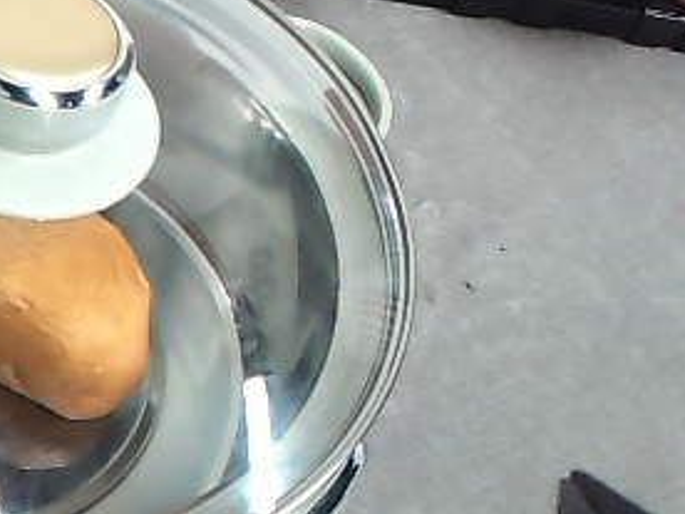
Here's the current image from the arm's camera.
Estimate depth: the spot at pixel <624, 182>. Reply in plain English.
64 centimeters or so.
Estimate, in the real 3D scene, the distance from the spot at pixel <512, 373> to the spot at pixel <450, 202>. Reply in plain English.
Approximately 10 centimeters.
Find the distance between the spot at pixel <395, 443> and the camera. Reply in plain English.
About 48 centimeters from the camera.
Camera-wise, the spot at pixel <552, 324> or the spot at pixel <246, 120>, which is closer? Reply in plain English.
The spot at pixel <246, 120> is closer to the camera.
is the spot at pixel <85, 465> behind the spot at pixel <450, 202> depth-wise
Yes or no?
no
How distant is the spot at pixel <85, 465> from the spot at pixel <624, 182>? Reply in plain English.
Somewhere around 37 centimeters.
